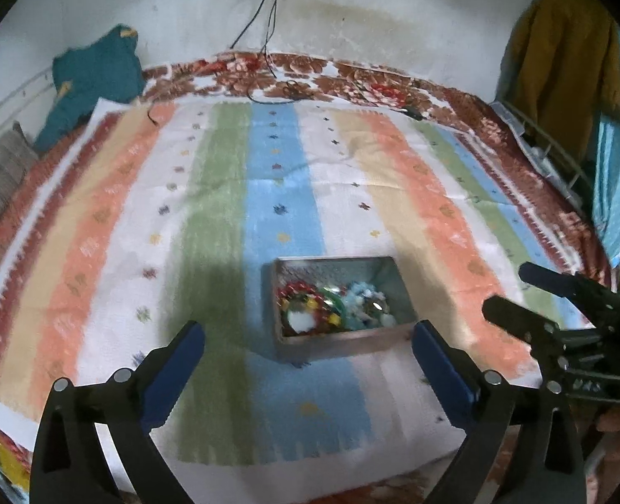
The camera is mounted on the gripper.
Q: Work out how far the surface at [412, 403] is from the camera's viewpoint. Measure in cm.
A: 23.2 cm.
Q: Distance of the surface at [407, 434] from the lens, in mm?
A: 207 mm.
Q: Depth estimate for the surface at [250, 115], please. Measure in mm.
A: 584 mm.
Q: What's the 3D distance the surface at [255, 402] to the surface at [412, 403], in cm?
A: 16.9 cm.
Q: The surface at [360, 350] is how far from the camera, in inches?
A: 10.2 in.
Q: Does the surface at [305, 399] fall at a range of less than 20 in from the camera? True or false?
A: True.
